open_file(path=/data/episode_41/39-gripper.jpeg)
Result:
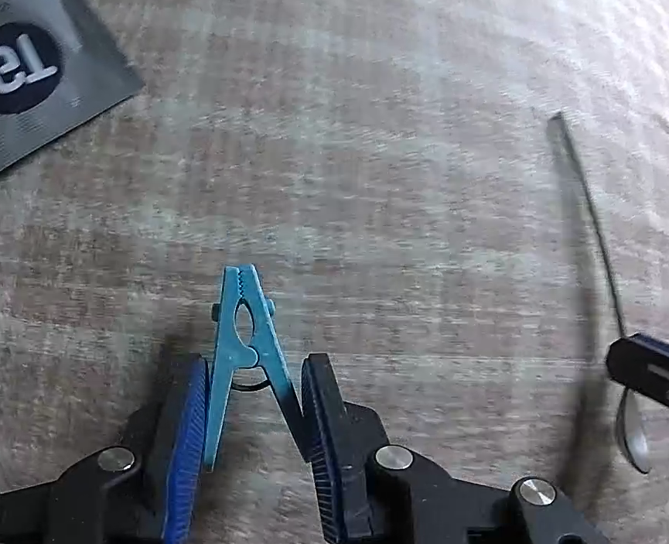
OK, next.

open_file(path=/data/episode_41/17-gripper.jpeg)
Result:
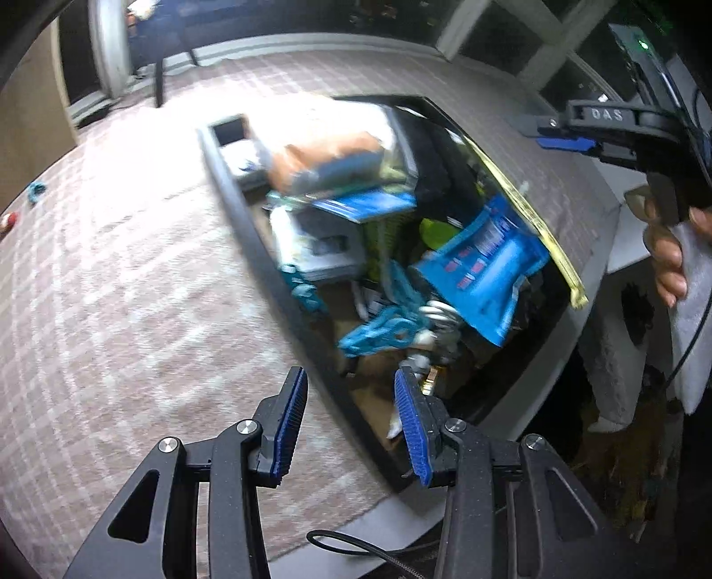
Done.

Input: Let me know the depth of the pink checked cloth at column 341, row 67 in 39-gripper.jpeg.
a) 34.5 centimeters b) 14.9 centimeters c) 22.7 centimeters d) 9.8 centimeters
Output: b) 14.9 centimeters
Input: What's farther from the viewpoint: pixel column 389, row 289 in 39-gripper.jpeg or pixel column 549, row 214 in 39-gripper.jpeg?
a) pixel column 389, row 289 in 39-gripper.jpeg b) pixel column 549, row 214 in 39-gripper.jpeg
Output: b) pixel column 549, row 214 in 39-gripper.jpeg
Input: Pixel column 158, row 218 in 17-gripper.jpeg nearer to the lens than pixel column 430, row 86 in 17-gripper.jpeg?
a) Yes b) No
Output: a) Yes
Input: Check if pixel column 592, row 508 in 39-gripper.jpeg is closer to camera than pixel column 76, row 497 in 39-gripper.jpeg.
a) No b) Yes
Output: a) No
